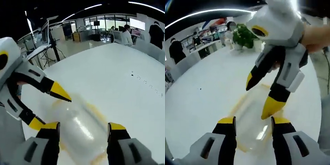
How far does the smooth white table seen at (x=199, y=92) lie from the point of view of this shot, in centimetres? Digits only.
Answer:
33.8
Need to know if the surface at (x=290, y=95) is further from the camera than the surface at (x=248, y=126). True or false?
Answer:
True
Tell me how far into the scene the rectangular container seen at (x=256, y=120) sits, measured from the camera. Answer in centimetres. Digits only.
Answer:
20.9
need distance the rectangular container seen at (x=256, y=120) to the smooth white table seen at (x=199, y=92)
Answer in centimetres. Digits only.
Answer:
32.5
Which is closer to the camera if you compare the surface at (x=294, y=127) and the surface at (x=199, y=81)?
Answer:
surface at (x=294, y=127)
